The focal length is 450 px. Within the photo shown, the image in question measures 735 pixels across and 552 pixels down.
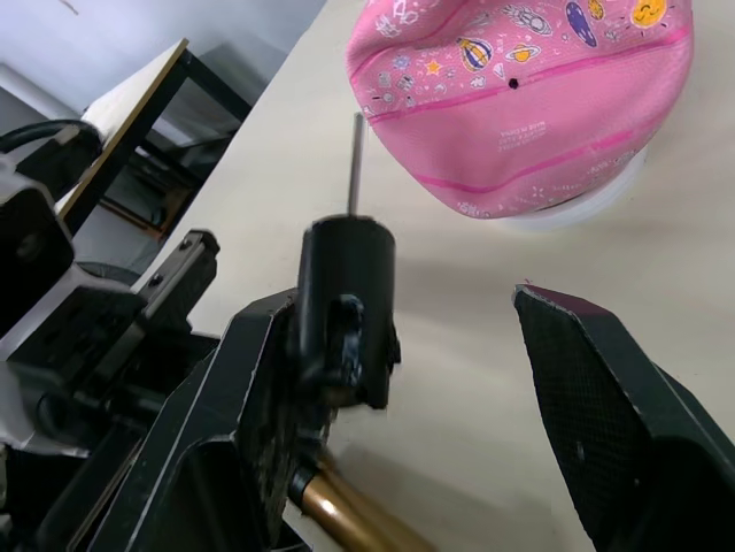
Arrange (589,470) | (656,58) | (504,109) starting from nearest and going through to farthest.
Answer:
(589,470), (656,58), (504,109)

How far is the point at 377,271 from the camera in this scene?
0.287 ft

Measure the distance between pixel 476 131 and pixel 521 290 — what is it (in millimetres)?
193

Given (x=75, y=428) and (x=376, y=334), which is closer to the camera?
(x=376, y=334)

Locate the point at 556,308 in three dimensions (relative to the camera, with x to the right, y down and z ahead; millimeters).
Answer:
(35, 6, 82)

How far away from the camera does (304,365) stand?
0.08m

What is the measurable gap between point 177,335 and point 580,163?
0.698ft

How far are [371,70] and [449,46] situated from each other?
0.05 meters

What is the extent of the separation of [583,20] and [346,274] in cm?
19.9

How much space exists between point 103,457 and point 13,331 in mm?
53

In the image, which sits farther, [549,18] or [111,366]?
[549,18]

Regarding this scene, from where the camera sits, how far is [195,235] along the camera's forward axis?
0.633 ft

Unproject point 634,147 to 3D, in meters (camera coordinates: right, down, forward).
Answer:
(0.133, -0.063, 0.222)

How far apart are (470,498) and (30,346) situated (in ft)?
0.68

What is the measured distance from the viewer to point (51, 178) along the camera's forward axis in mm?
157

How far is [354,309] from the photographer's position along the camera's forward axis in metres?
0.08

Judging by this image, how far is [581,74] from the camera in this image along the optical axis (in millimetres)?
225

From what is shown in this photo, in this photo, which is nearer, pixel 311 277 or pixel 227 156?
pixel 311 277

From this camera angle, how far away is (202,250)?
193 mm

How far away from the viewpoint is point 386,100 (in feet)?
0.96

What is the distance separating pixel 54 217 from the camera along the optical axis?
0.475ft

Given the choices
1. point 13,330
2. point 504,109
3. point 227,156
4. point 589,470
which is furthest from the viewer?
point 227,156

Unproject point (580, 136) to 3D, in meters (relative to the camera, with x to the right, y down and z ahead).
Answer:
(0.111, -0.072, 0.234)
